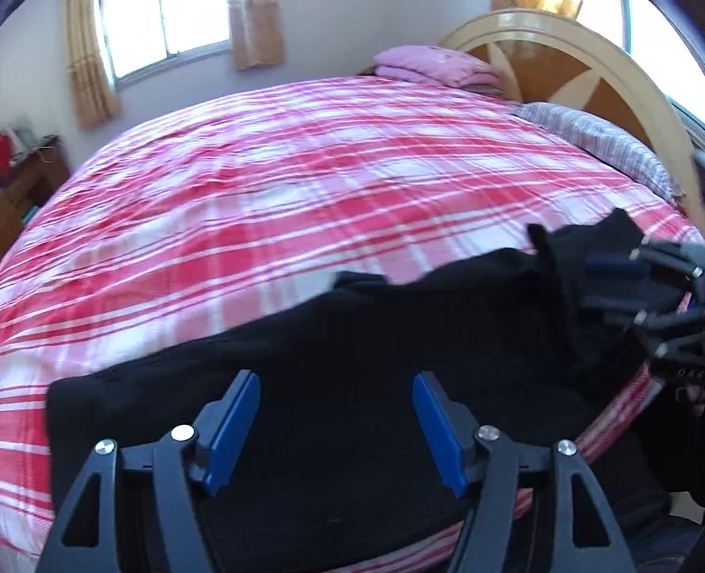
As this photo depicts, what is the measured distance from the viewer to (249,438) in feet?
0.431

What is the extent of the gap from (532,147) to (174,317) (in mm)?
703

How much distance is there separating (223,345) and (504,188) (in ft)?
1.151

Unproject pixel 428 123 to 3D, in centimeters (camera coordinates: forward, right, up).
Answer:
(53.6, 16.7, 35.2)

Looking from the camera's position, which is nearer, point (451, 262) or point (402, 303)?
point (402, 303)

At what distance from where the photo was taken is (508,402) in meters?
0.149

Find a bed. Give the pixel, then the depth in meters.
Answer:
[259, 177], 0.343 meters

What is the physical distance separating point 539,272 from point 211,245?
28.7 cm

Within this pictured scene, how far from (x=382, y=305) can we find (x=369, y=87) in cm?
106.9

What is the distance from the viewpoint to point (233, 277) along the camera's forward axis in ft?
0.709

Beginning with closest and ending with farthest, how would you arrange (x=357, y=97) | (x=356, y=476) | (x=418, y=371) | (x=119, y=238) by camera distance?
(x=356, y=476) < (x=418, y=371) < (x=119, y=238) < (x=357, y=97)

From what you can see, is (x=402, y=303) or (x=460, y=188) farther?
(x=460, y=188)

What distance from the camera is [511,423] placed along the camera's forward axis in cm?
13.9

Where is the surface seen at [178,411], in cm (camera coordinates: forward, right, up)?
(13.4, -10.0, -7.2)

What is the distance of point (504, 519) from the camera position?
1.56 inches

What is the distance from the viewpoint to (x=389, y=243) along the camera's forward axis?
0.243 meters

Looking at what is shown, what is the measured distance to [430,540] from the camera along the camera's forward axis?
10.1 cm

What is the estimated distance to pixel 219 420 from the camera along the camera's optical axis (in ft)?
0.253

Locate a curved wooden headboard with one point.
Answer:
(574, 68)
